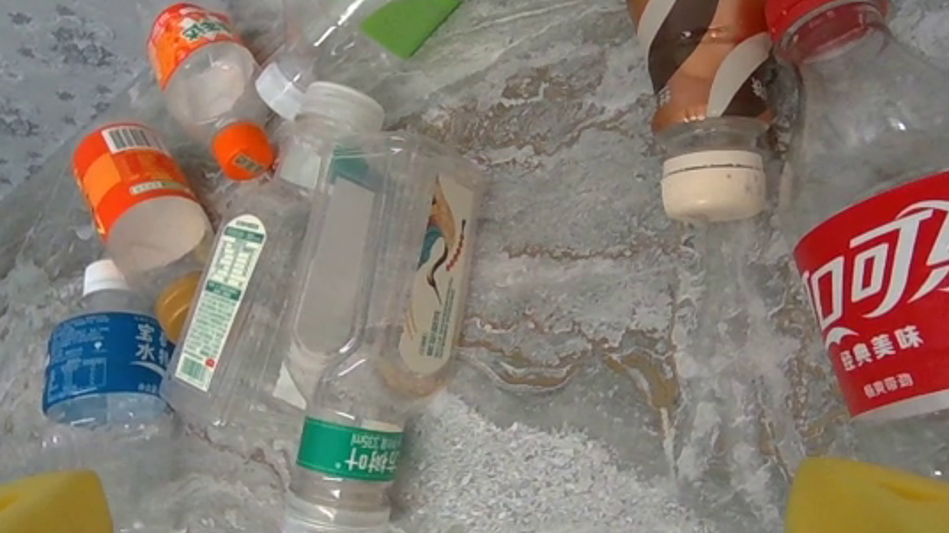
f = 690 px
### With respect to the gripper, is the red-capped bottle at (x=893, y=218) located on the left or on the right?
Right, as far as I can tell.

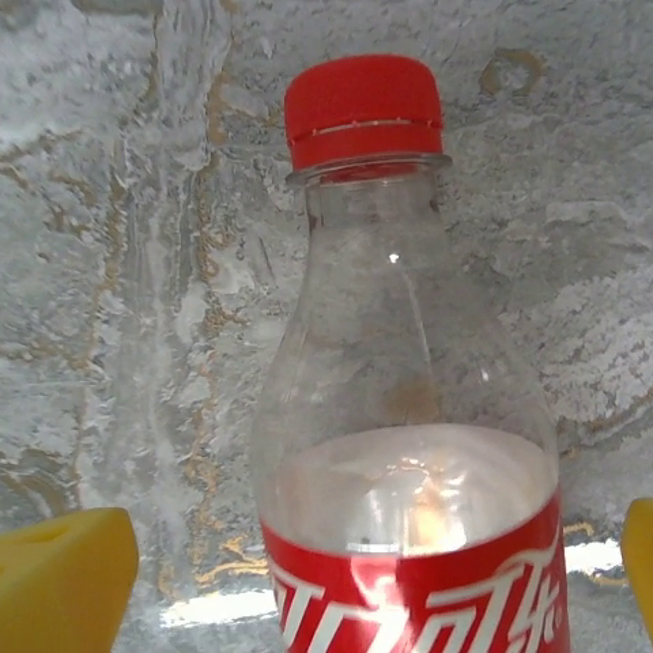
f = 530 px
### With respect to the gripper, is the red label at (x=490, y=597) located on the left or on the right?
Right, as far as I can tell.

